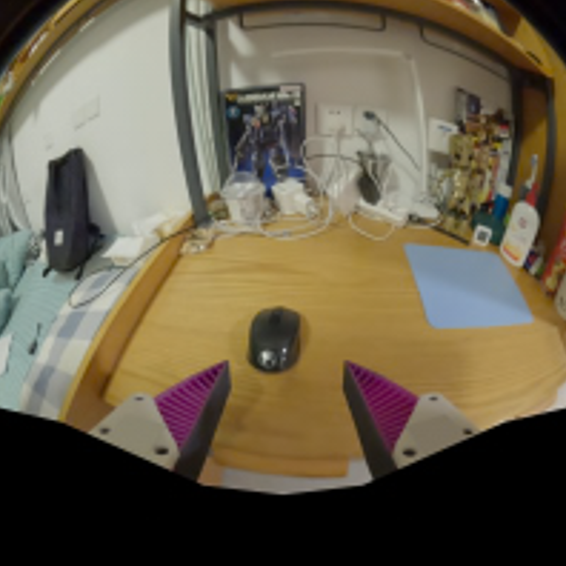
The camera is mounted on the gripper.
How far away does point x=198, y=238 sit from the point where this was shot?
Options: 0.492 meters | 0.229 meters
0.492 meters

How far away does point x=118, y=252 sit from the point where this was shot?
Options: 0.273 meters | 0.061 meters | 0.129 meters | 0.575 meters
0.575 meters

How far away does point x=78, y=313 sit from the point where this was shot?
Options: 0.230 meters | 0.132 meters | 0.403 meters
0.403 meters

